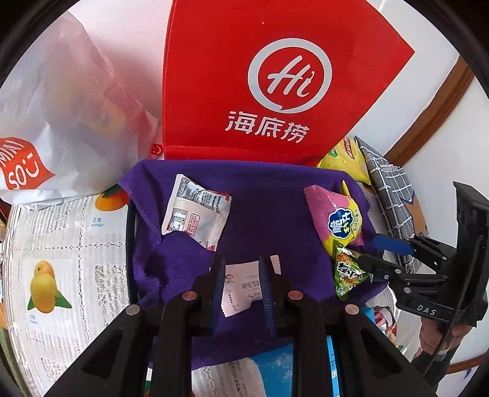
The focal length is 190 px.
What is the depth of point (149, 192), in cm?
18.3
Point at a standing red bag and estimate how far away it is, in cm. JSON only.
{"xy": [275, 61], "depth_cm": 11.8}
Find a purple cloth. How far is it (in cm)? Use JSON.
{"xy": [275, 214], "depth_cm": 24.2}
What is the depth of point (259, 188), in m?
0.251
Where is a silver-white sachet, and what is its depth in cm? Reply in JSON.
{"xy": [196, 211], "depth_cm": 18.5}
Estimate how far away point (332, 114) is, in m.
0.175
